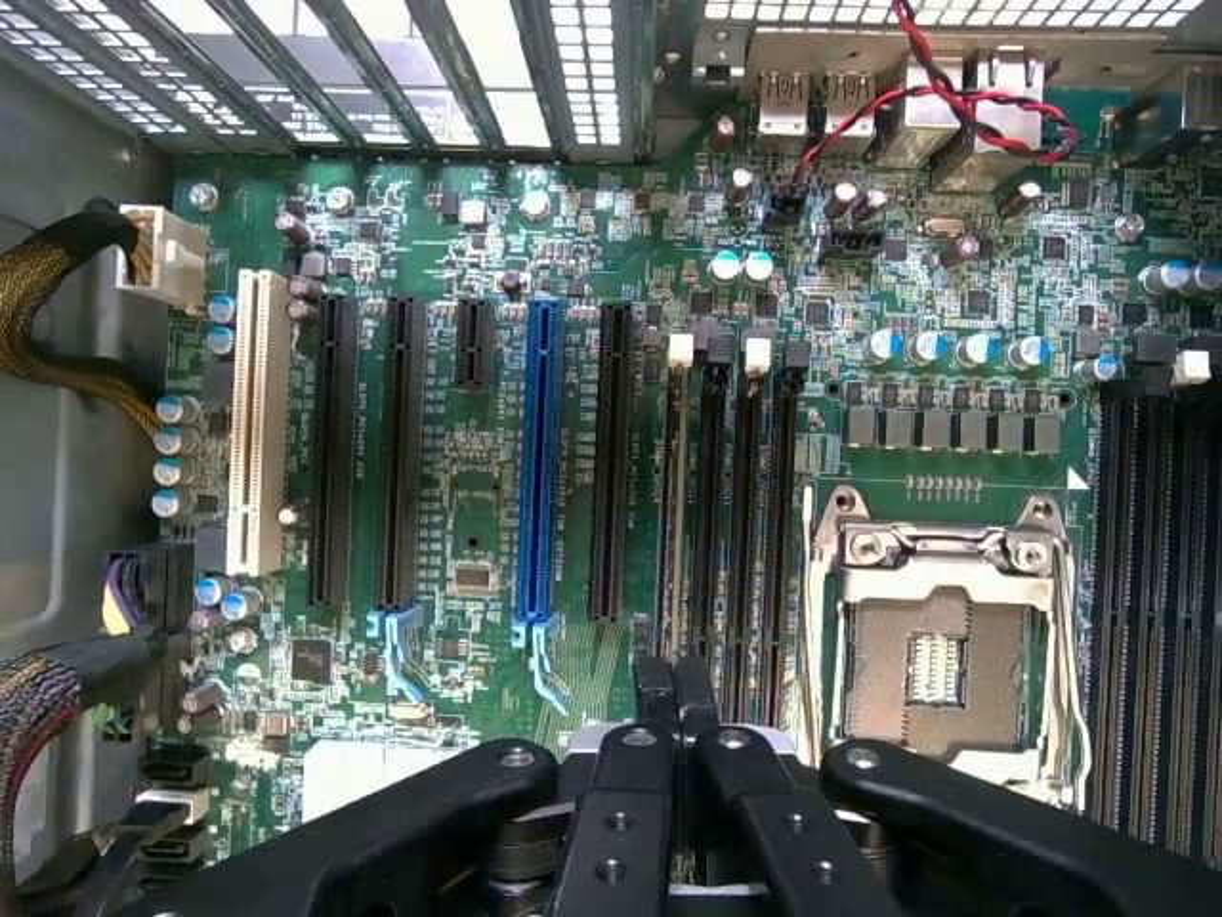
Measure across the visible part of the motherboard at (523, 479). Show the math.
True span ≈ 27.1 cm
Edges: (155, 501), (1098, 447)
Apparent span = sqrt((1098 - 155)^2 + (501 - 447)^2) = 945 px
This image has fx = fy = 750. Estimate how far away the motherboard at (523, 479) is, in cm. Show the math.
Depth = focal length * true span / apparent span = 750 * 27.1 / 945 = 21.5 cm
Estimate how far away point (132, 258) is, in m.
0.19
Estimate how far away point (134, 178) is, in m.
0.22
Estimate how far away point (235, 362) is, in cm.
21.7
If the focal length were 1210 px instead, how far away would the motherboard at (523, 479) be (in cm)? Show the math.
Depth = focal length * true span / apparent span = 1210 * 27.1 / 945 = 34.7 cm
